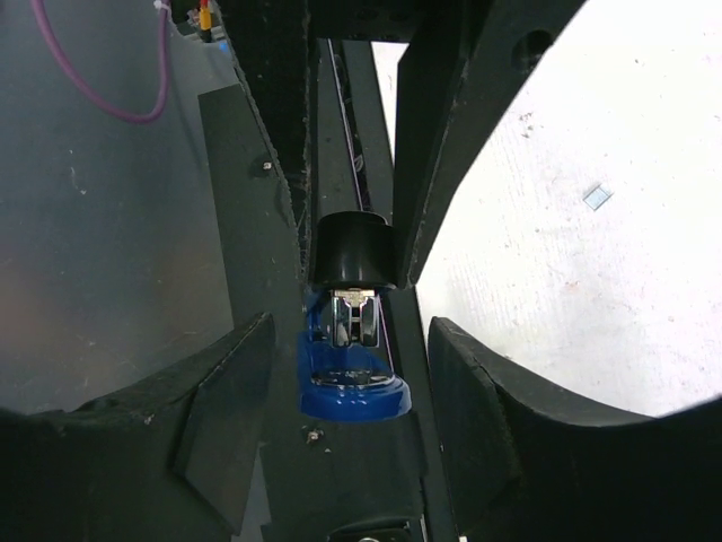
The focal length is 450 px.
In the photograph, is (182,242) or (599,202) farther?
(182,242)

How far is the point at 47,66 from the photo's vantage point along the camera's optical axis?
455 millimetres

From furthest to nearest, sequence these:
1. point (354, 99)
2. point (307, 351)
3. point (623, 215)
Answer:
point (354, 99), point (623, 215), point (307, 351)

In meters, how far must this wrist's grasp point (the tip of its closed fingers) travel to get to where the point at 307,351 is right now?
0.025

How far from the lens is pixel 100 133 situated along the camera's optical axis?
0.439m

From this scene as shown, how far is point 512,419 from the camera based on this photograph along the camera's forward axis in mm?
71

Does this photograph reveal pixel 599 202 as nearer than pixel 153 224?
Yes

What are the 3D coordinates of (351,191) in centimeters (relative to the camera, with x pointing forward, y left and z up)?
(39.6, 0.7, 6.9)

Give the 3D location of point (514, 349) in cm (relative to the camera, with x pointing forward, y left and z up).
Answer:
(36.1, -12.7, -6.5)

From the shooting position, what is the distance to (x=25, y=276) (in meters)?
0.440

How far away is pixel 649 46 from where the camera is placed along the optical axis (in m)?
0.364

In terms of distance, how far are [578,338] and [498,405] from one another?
0.316 metres

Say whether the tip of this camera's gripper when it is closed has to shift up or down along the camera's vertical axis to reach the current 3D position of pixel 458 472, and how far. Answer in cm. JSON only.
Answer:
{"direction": "down", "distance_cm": 3.0}

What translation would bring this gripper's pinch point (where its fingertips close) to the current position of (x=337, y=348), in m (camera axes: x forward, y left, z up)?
(-0.005, 0.004, -0.007)

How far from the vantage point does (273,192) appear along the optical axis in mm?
403

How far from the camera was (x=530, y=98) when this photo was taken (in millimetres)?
376

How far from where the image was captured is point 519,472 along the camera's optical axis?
6.8cm

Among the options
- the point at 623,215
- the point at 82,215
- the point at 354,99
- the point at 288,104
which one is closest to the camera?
the point at 288,104

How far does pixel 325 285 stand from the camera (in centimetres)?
14.1

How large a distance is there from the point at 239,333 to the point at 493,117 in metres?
0.087

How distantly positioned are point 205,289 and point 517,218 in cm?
28.2

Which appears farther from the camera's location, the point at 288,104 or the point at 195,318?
the point at 195,318

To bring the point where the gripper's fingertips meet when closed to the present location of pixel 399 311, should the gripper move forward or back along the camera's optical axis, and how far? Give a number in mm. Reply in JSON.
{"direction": "forward", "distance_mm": 232}

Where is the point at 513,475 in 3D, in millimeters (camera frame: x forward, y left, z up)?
(70, -25, -33)

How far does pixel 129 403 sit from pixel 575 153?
385 millimetres
